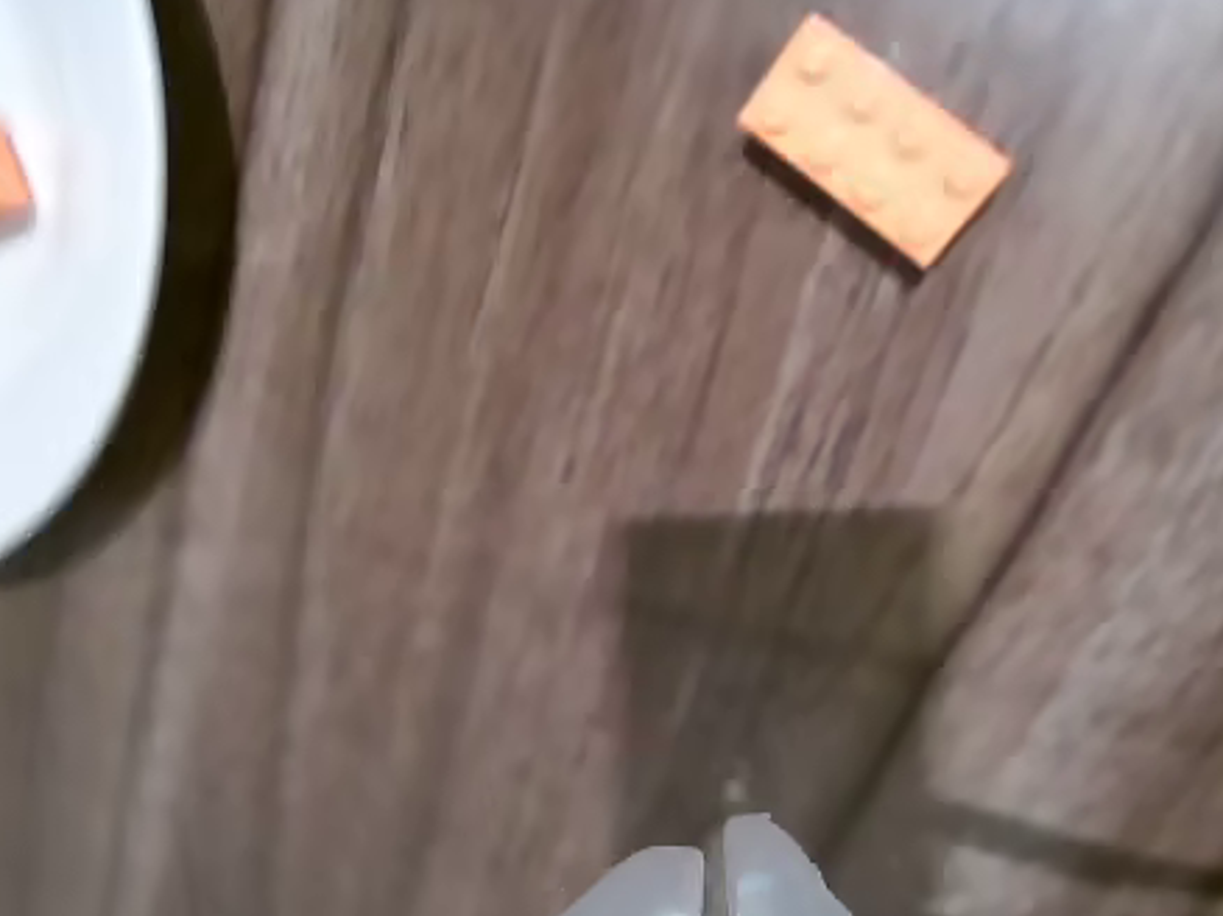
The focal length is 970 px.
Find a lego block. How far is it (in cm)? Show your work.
Position in the image: (833, 110)
Opposite edges: (772, 67), (971, 217)
Size in pixels = sqrt((971 - 772)^2 + (217 - 67)^2) = 249 px
Actual size ≈ 3.3 cm
Depth = focal length * actual size / size in pixels = 970 * 3.3 / 249 = 12.9 cm
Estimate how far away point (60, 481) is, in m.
0.18
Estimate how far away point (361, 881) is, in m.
0.21
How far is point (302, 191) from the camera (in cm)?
18.0
